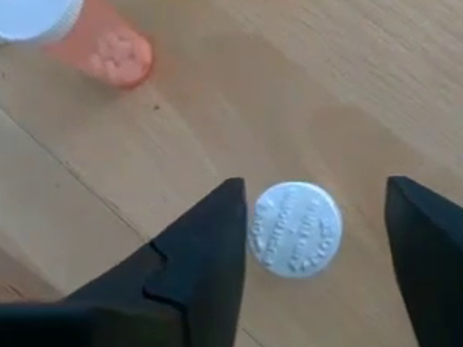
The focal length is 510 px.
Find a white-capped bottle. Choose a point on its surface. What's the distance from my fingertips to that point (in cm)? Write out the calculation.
Where the fingertips would meet: at (325, 197), depth ≈ 10.9 cm
White-capped bottle: at (295, 229), depth ≈ 10.2 cm
Ahead = object depth - fingertip depth = 10.2 - 10.9 = -0.7 cm
Right of the fingertips ≈ -0.7 cm
Down from the fingertips ≈ 0.5 cm
Total distance = √(ahead² + right² + down²) = √((-0.7)² + (-0.7)² + 0.5²) = 1.1 cm
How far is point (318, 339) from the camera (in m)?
0.159
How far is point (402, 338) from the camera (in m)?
0.156
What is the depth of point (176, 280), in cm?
6.3
